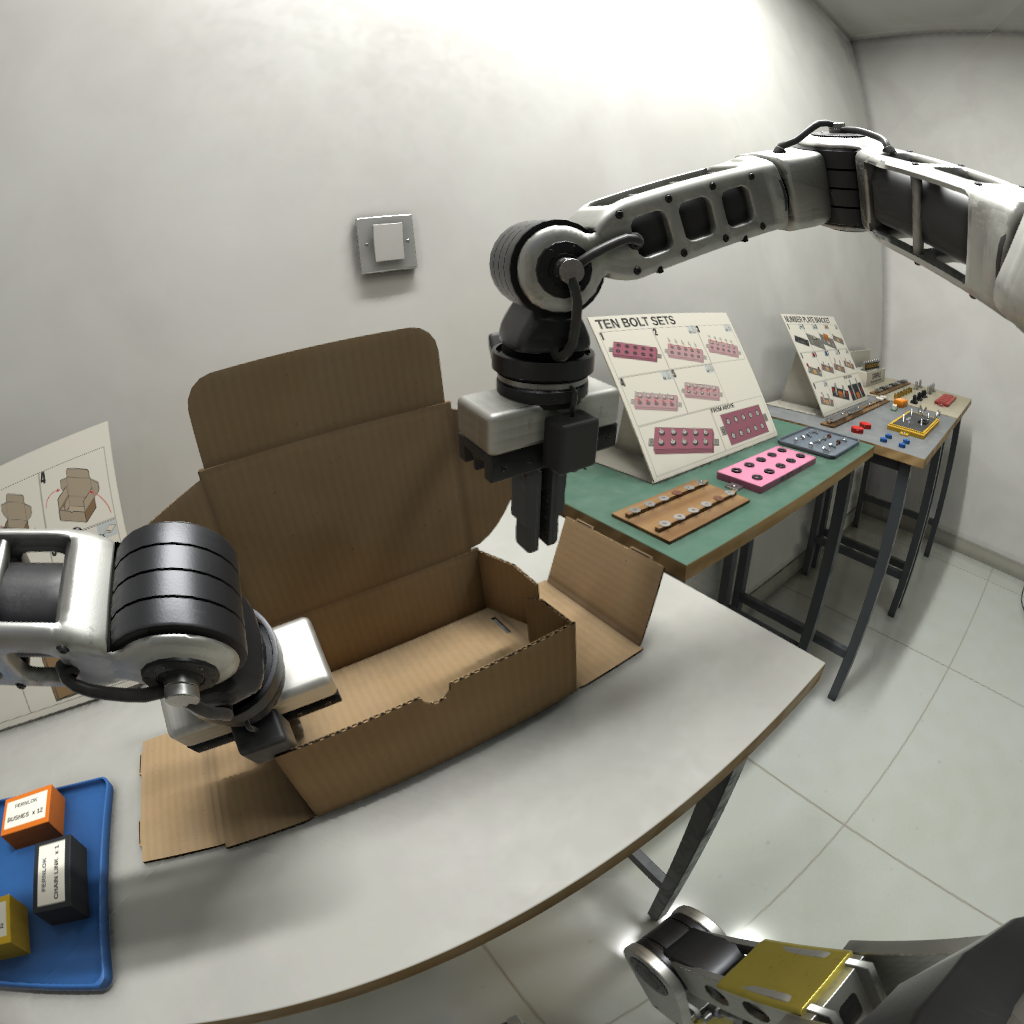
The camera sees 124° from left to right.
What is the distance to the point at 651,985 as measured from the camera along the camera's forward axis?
335mm

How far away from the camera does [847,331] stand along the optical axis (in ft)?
4.749

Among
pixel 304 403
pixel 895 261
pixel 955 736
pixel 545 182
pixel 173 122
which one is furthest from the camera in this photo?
pixel 895 261

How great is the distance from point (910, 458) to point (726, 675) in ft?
2.795

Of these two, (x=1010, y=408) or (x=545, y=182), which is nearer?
(x=545, y=182)

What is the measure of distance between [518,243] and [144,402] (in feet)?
1.826

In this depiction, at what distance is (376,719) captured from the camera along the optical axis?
0.266 metres

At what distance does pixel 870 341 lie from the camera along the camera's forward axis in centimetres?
162.1

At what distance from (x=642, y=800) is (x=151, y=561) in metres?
0.310

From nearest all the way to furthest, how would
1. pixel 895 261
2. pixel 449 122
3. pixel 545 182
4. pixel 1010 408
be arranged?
pixel 449 122, pixel 545 182, pixel 1010 408, pixel 895 261

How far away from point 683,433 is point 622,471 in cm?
13.1

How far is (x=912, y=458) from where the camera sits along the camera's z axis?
2.531 ft

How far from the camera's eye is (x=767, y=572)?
5.173 feet

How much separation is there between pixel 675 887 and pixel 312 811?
2.171 ft

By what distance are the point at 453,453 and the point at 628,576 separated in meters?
0.192

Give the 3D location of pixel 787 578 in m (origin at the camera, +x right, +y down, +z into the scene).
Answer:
(1.130, 0.273, 1.697)

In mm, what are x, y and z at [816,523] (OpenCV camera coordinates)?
(1205, 46, 1601)

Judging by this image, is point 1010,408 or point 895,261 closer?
point 1010,408

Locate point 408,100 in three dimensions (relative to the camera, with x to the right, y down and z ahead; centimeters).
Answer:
(-15.8, -62.8, 51.5)

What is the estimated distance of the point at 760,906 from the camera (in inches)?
25.54

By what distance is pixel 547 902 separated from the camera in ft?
0.698

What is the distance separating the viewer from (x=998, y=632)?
110.3 centimetres

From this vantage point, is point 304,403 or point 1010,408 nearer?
point 304,403
